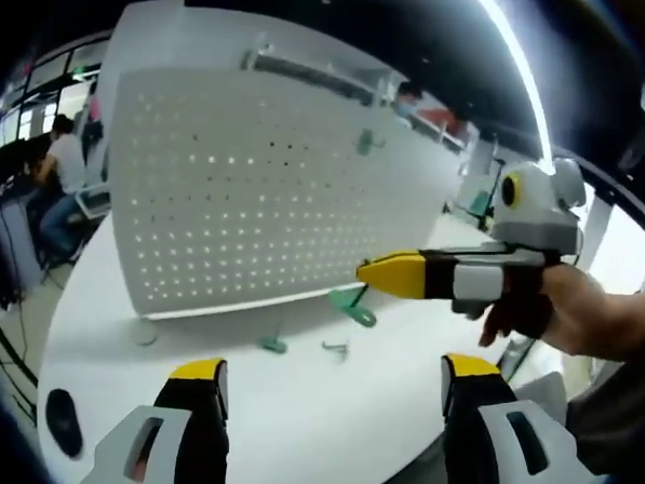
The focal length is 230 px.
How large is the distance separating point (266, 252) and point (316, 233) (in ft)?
0.301

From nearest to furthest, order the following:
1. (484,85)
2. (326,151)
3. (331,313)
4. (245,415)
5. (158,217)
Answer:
(245,415), (158,217), (326,151), (331,313), (484,85)

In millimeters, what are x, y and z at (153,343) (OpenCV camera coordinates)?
(-266, 153, 261)

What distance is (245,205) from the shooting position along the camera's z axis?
0.306m

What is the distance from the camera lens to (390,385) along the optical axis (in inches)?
11.93

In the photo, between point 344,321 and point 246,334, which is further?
point 344,321

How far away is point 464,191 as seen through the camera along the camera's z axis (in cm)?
408.7

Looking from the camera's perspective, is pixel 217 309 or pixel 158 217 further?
pixel 217 309

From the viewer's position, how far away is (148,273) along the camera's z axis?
266mm

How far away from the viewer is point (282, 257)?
38.5 cm

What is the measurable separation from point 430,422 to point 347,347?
197mm

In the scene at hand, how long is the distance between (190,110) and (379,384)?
1.509 ft

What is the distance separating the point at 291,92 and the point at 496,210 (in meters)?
0.273

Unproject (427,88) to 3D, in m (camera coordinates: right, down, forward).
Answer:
(1.715, -2.617, 2.922)

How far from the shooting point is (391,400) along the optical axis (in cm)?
27.7

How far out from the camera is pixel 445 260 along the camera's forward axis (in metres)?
0.125

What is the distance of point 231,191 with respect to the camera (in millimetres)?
286

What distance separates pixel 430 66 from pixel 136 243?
370.1 centimetres

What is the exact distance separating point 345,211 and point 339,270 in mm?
136

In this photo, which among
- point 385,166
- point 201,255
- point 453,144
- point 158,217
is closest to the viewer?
point 158,217

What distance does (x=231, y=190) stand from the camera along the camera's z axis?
28.4 centimetres

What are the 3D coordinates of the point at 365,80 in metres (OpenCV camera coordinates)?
(0.562, -2.221, 2.538)

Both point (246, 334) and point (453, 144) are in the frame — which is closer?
point (246, 334)
